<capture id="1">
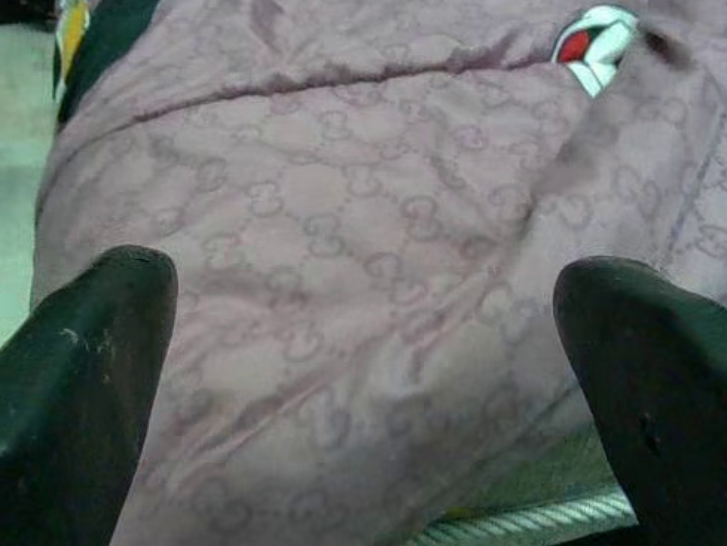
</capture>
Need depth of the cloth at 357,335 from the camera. About 174 mm.
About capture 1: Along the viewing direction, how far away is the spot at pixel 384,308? About 179 mm.
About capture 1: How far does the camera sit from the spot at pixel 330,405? About 159 mm.
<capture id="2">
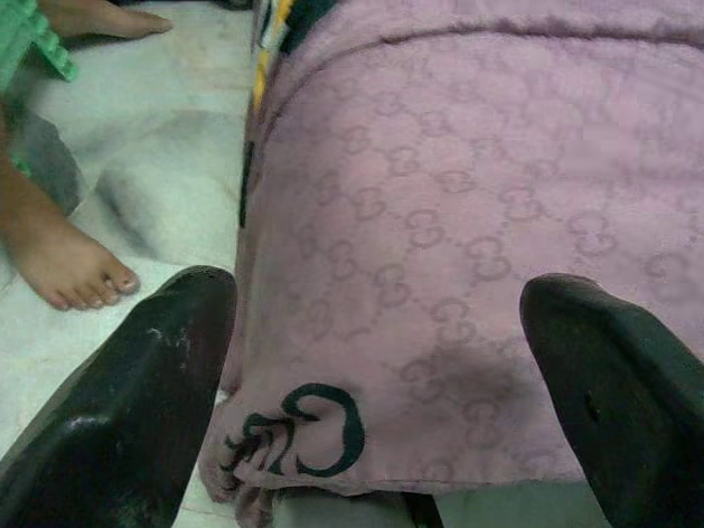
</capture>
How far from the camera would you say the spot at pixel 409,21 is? About 212 mm.
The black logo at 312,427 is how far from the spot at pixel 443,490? About 52 mm.
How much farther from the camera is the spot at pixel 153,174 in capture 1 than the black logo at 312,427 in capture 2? 45 mm.
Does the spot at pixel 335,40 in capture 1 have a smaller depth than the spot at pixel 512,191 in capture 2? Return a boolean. False
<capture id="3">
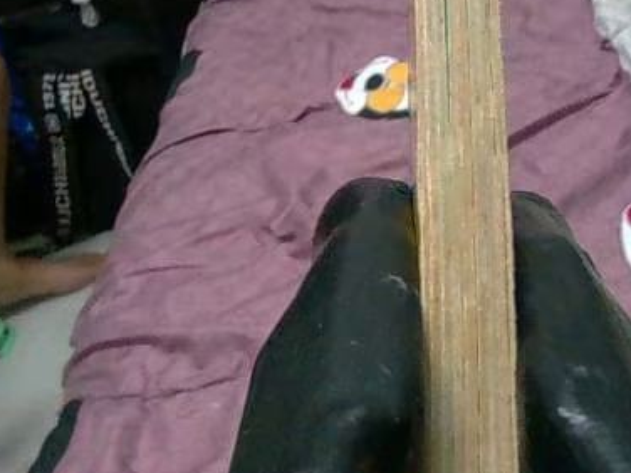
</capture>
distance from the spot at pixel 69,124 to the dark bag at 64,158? About 58 mm.
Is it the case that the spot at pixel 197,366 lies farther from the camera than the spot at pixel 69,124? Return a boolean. False
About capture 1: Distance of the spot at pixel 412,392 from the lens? About 155 mm.
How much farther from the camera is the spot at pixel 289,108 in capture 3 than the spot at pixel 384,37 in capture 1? 418 mm.
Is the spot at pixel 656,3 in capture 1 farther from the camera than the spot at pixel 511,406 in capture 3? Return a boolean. True
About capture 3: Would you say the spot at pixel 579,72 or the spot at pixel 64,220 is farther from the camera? The spot at pixel 64,220.
